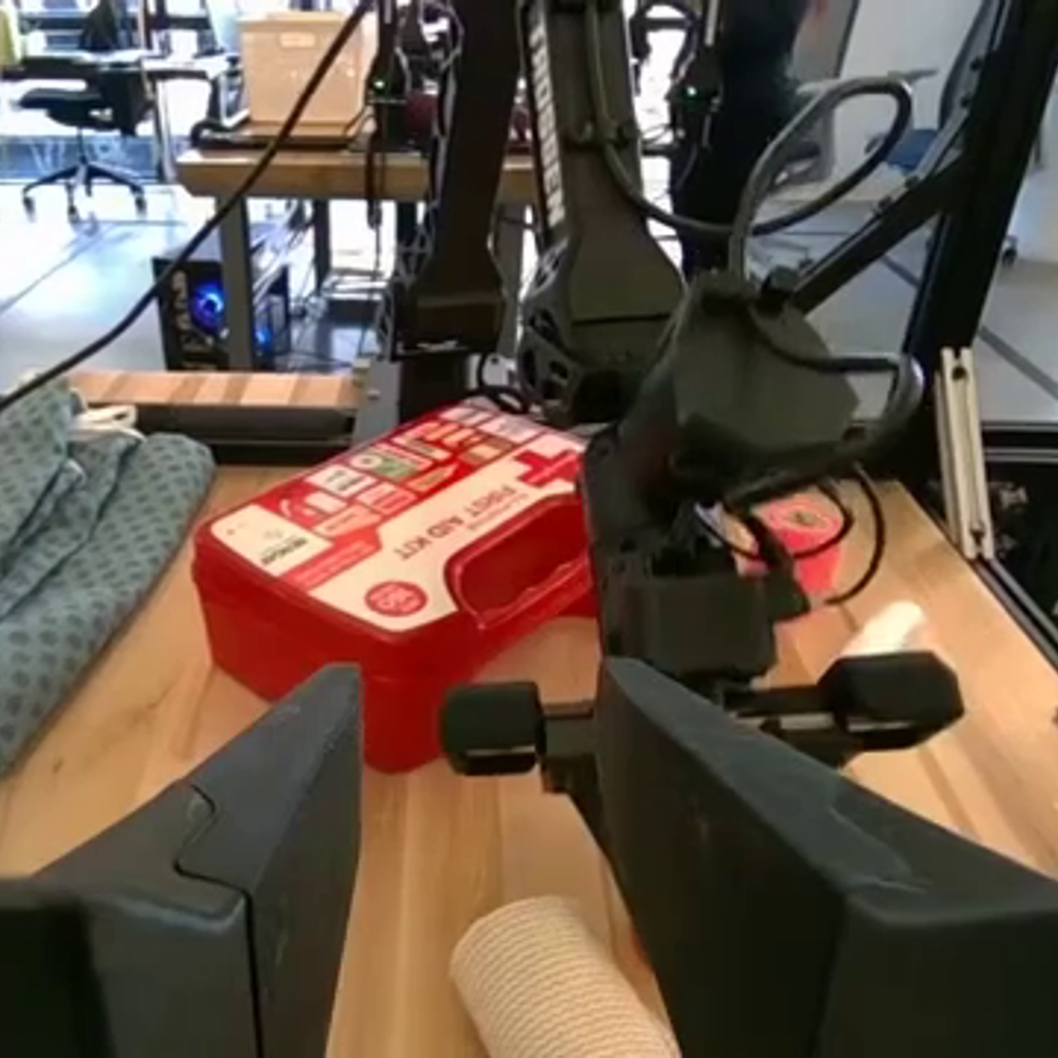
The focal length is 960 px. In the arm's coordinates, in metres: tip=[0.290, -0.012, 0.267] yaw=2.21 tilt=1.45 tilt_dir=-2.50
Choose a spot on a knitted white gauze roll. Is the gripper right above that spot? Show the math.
Knitted white gauze roll: pixel (548, 997)
Going straight down, the gripper lands: below the picture
Error right in the picture ≈ 0.045 m
Error up in the picture ≈ 0.138 m
Picture right, in the arm's axes = (cos(yaw), sin(yaw)) = (cos(2.21), sin(2.21)) = (-0.597, 0.803)
Picture up, in the arm's axes = (-sin(yaw), cos(yaw)) = (-0.803, -0.597)
Move = error right × picture right + error up × picture up = 0.045 × (-0.597, 0.803) + 0.138 × (-0.803, -0.597) = (-0.138, -0.046) m
New position = tip + move = (0.290, -0.012) + (-0.138, -0.046) = (0.152, -0.058) m
Length of the move = √((-0.138)² + (-0.046)²) = 0.145 m
Lined up (within 0.02 m)? 0.145 ≥ 0.02, so no
